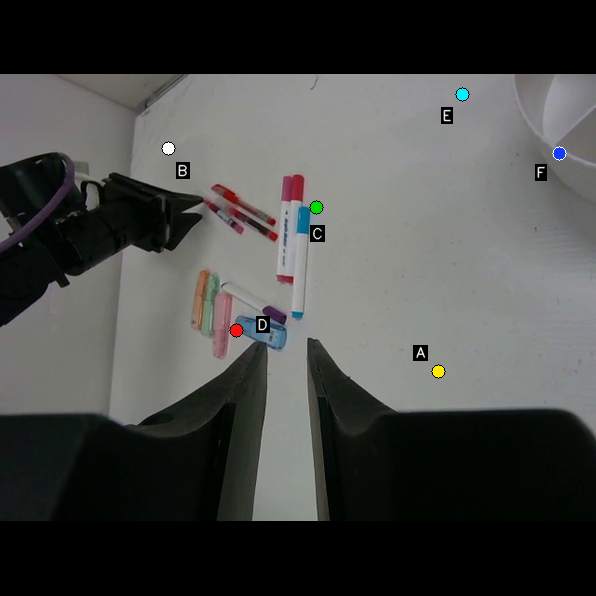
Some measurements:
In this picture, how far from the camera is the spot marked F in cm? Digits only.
17.5
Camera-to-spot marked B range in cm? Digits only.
65.7
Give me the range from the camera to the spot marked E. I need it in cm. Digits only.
30.2
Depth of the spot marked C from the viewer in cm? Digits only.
40.1
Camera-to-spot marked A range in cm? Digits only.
29.6
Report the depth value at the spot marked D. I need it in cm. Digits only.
47.6
